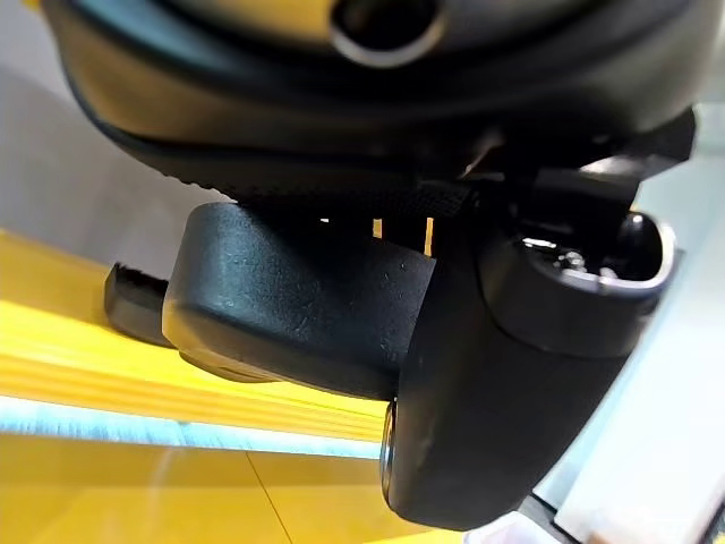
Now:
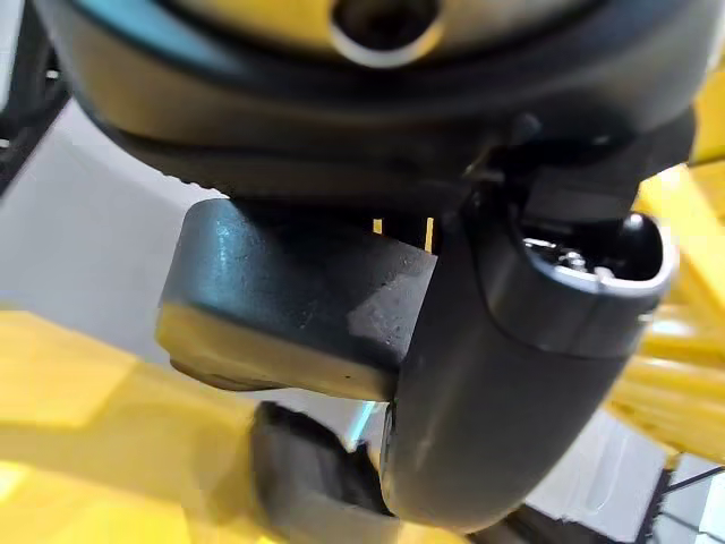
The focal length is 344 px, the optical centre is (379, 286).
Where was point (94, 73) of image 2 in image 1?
on the gripper
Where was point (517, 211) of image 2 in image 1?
on the gripper
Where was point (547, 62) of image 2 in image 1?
on the gripper
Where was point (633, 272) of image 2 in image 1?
on the gripper
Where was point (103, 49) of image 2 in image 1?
on the gripper
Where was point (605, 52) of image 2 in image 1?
on the gripper
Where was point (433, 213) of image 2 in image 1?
on the gripper
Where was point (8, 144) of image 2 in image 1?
out of view
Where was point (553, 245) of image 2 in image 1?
on the gripper
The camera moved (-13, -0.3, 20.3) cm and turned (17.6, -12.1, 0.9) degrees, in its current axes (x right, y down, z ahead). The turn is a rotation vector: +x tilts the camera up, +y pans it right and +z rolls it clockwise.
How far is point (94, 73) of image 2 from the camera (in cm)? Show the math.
In image 1: it moves with the camera, so can't triangulate
Depth ≈ 4.8 cm
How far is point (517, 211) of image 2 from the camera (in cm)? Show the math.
In image 1: it moves with the camera, so can't triangulate
Depth ≈ 5.9 cm
